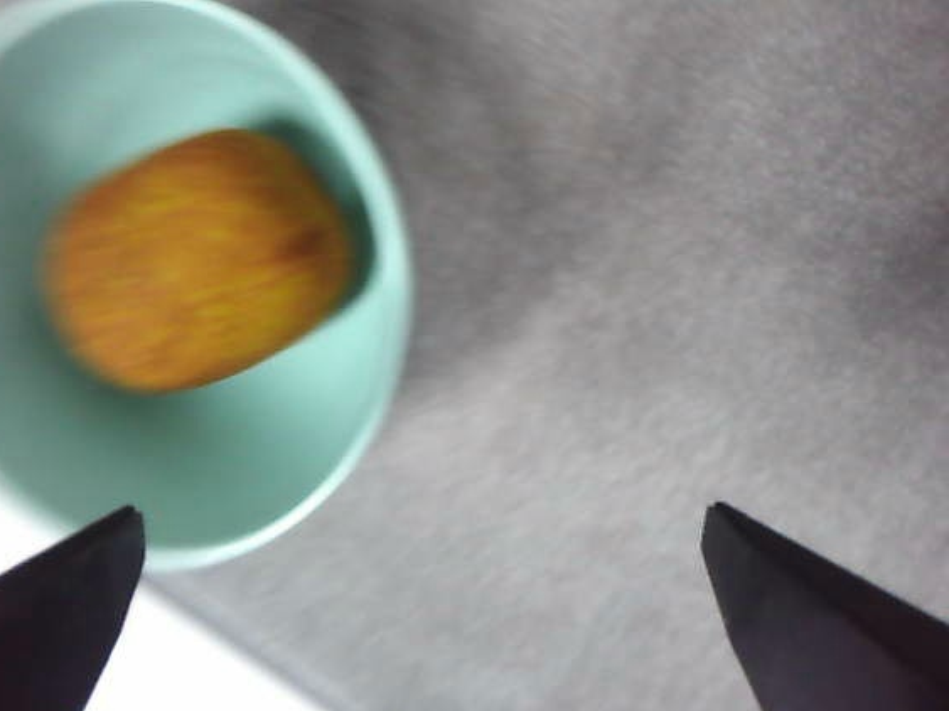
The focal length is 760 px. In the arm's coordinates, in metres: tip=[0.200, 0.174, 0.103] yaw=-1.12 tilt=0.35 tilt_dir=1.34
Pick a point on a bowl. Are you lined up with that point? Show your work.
Bowl: pixel (85, 78)
Where the gripper would land: (510, 413)
Error right in the image: about -0.093 m
Error up in the image: about 0.081 m
Image right, in the arm's axes = (cos(yaw), sin(yaw)) = (cos(-1.12), sin(-1.12)) = (0.436, -0.900)
Image up, in the arm's axes = (-sin(yaw), cos(yaw)) = (0.900, 0.436)
Move = error right * image right + error up * image up = -0.093 * (0.436, -0.900) + 0.081 * (0.900, 0.436) = (0.032, 0.119) m
Goal = tip + move = (0.200, 0.174) + (0.032, 0.119) = (0.232, 0.293) m
Length of the move = sqrt(0.032^2 + 0.119^2) = 0.123 m
Lined up (within 0.02 m)? 0.123 >= 0.02, so no
